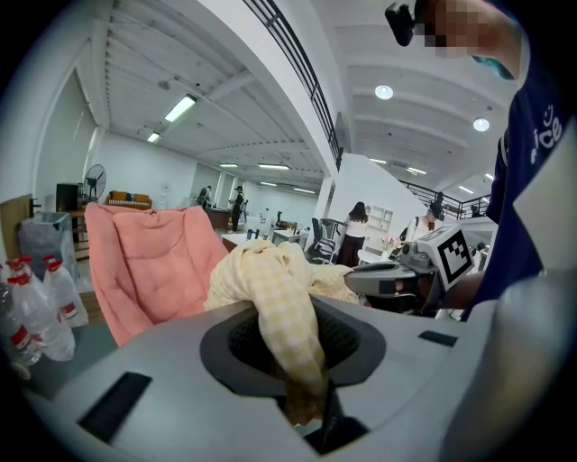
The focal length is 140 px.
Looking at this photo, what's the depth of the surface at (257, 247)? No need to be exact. 0.11 metres.
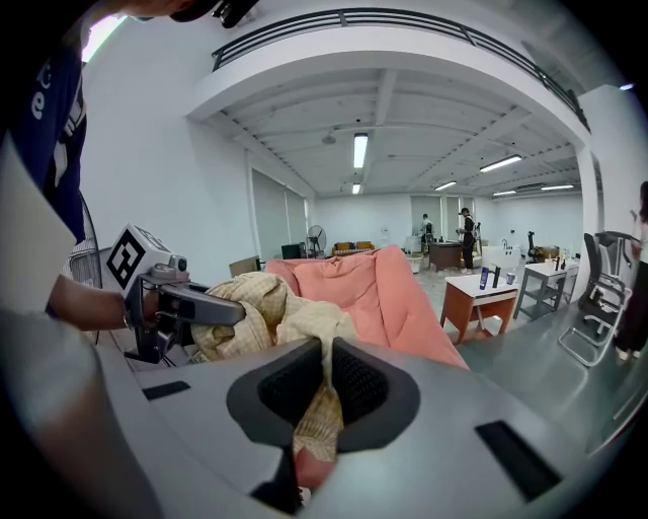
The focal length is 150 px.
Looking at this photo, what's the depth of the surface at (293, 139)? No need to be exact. 2.52 metres.
